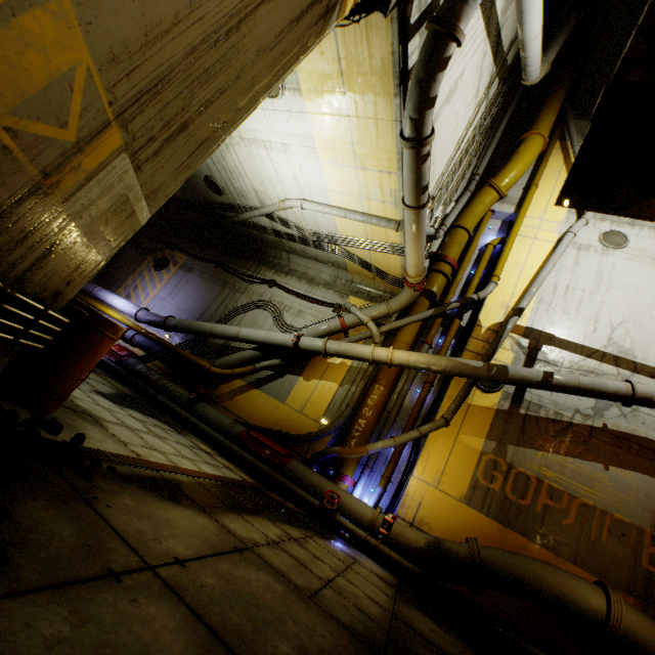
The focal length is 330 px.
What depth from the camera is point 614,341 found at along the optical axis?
30.3 ft

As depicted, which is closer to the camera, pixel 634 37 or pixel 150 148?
pixel 150 148

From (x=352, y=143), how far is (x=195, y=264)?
9.80 m

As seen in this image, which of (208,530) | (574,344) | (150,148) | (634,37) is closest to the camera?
(150,148)

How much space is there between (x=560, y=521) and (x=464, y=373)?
12.7 feet

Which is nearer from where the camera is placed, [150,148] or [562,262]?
[150,148]

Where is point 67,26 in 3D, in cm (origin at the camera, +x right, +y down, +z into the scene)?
(-107, -124, 135)

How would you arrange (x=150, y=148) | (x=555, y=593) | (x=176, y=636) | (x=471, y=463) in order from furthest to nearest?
(x=471, y=463) > (x=555, y=593) > (x=150, y=148) > (x=176, y=636)

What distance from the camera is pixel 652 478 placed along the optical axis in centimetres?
759

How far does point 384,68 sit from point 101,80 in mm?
5690

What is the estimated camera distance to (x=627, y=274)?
10.1 metres

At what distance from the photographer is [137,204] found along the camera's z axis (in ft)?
8.39

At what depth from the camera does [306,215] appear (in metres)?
10.5

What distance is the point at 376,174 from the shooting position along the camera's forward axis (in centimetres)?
775

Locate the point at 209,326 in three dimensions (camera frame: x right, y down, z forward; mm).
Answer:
(-4007, -17, 11102)

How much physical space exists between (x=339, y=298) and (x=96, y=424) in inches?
344

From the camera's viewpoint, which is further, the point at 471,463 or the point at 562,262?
the point at 562,262

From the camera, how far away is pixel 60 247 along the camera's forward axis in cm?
210

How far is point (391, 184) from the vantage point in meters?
7.77

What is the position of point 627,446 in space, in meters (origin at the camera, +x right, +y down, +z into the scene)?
(7.32, 2.90, 7.98)

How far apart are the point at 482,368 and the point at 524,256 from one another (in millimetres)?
5223

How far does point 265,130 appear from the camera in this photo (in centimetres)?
836

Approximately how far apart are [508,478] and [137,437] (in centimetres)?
834
